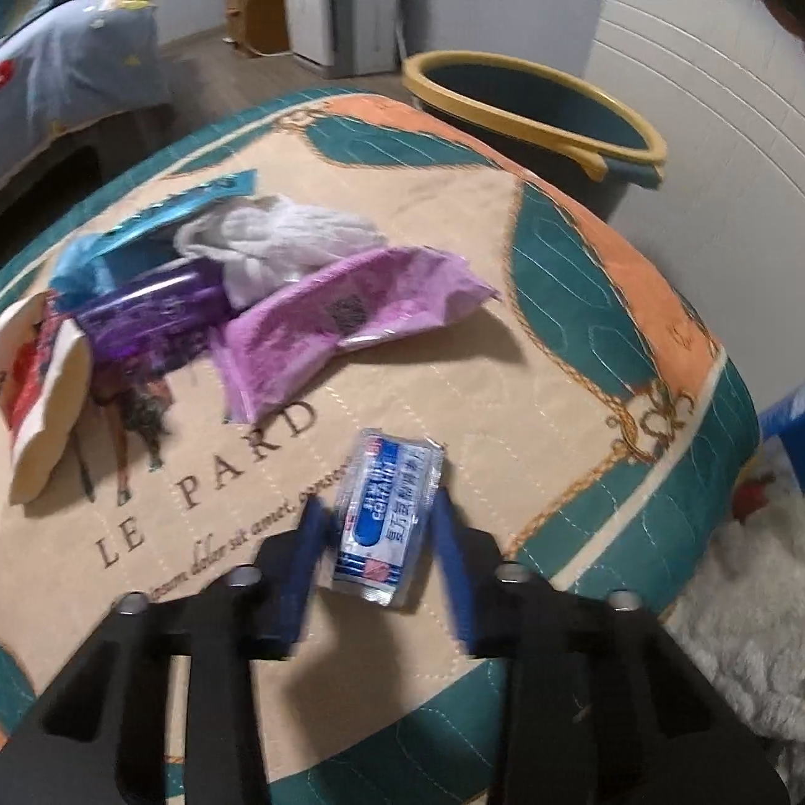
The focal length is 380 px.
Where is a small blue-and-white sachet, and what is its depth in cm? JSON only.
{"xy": [387, 517], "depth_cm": 11.4}
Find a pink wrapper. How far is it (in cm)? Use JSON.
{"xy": [343, 310], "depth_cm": 14.1}
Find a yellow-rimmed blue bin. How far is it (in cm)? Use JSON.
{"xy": [535, 100], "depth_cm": 31.9}
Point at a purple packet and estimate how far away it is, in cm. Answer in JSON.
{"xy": [157, 310], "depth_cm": 13.5}
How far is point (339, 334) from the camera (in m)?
0.145
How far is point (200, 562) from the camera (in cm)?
11.9
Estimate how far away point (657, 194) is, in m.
0.372
